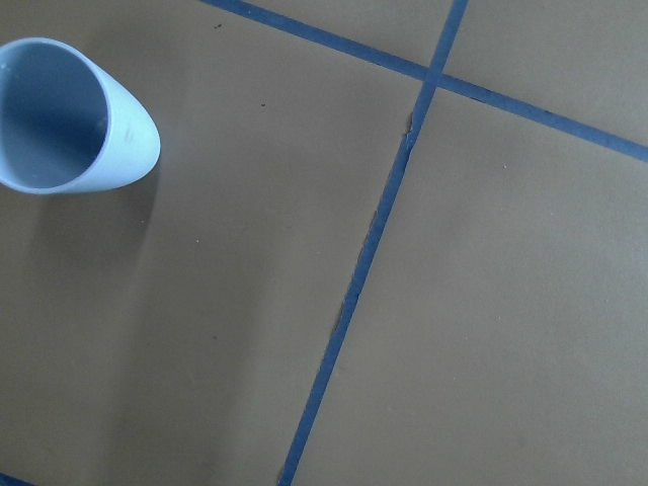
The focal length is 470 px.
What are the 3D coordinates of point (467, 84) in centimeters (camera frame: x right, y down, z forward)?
(10.3, -11.4, 34.0)

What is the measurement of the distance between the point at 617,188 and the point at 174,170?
326mm

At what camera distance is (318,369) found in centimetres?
35.4

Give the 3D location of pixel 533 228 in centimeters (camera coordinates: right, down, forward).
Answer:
(15.4, -1.0, 34.6)

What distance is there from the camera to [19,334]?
35.2cm

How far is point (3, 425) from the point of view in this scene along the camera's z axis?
357 millimetres

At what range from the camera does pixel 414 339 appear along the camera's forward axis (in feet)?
1.155

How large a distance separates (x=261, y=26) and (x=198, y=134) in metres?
0.090

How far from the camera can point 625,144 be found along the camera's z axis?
0.342 meters

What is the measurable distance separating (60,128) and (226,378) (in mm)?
212

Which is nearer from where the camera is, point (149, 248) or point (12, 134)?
point (12, 134)

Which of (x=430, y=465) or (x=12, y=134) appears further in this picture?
(x=430, y=465)

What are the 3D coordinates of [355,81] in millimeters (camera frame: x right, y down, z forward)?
(22, -116, 340)

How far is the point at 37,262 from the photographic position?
34.9 cm

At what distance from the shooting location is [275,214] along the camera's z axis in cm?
34.6

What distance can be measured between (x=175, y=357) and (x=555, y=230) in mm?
299

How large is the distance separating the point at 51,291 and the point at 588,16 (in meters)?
0.444

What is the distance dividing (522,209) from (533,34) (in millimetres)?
126

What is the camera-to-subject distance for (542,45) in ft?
1.109

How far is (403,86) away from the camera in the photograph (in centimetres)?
34.0
